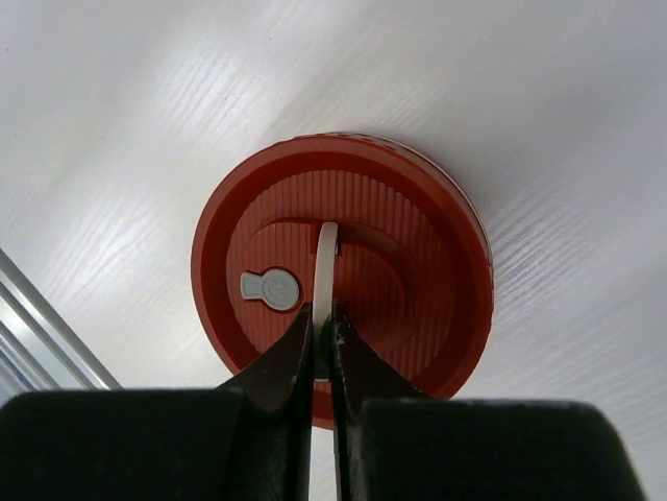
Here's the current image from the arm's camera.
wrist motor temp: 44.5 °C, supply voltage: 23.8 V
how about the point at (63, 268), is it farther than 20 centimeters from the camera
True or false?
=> true
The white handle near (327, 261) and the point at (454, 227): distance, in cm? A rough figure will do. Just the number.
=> 4
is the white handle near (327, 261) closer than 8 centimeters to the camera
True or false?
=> false
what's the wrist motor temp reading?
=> The wrist motor temp is 44.5 °C.
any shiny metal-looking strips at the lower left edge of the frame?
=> Yes, there are shiny metal-looking strips at the lower left edge.
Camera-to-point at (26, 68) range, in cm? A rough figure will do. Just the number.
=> 24
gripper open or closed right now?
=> Closed, fingers together
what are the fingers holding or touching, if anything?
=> They're on the narrow pale handle across the top of a round red object.
